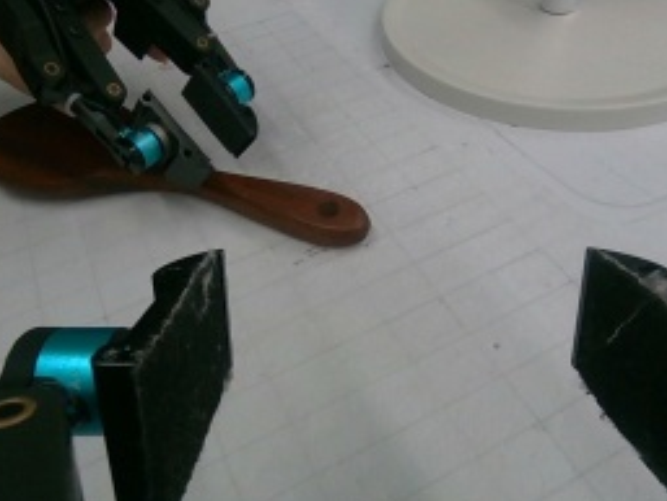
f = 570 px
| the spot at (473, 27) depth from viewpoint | 330 mm. |
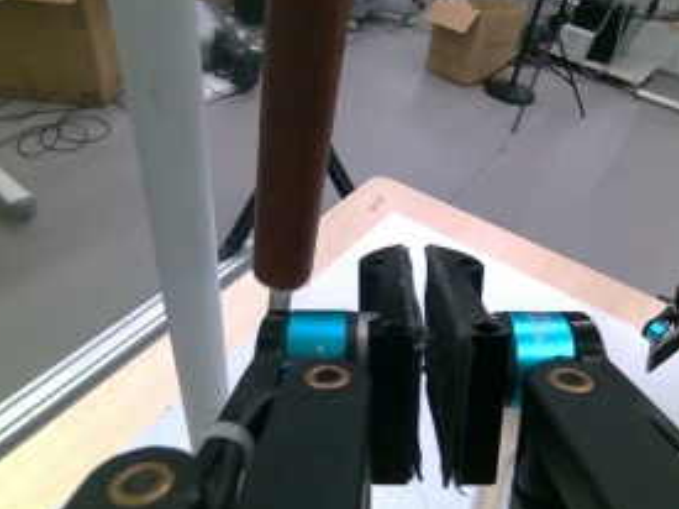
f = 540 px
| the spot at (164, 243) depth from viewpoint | 156 mm. |
